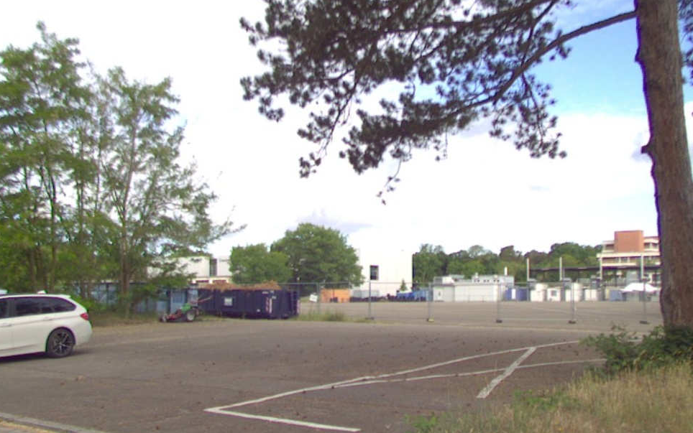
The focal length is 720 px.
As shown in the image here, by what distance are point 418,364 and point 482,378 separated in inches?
91.1

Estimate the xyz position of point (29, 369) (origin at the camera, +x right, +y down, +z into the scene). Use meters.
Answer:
(-6.44, 3.01, 14.15)

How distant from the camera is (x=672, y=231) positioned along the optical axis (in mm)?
10741

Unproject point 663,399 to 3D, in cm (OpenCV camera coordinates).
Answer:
(355, 199, 800)

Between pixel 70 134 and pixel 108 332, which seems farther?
pixel 70 134

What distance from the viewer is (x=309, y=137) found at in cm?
1417

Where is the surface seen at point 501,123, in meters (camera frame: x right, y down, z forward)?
(3.53, -2.05, 16.77)

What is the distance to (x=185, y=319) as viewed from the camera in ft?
98.0

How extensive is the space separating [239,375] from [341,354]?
3508mm

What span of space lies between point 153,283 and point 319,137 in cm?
1706

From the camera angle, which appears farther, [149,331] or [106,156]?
[106,156]

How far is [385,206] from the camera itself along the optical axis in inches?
588

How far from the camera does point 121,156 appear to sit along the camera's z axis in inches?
1043

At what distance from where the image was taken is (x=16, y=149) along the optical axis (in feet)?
79.4

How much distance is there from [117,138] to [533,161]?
16.2 meters

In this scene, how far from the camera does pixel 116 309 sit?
95.7 ft

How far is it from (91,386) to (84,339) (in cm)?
497

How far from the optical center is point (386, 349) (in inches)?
644

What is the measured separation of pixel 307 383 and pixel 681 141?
21.7 ft

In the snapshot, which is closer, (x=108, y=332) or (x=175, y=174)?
(x=108, y=332)

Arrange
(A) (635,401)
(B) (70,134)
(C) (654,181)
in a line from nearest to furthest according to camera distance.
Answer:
(A) (635,401)
(C) (654,181)
(B) (70,134)

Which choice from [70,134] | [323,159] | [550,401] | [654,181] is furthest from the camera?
[70,134]

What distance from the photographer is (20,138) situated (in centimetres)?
2448
